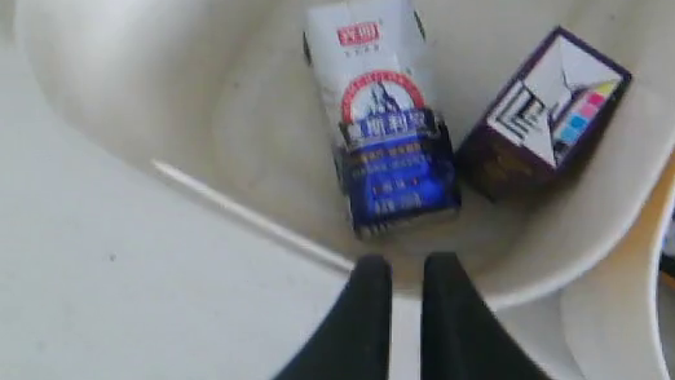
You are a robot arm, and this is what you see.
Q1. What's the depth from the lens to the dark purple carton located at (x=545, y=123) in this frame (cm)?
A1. I'd say 21.6 centimetres.

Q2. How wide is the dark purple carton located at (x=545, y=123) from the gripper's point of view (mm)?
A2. Looks like 39 millimetres.

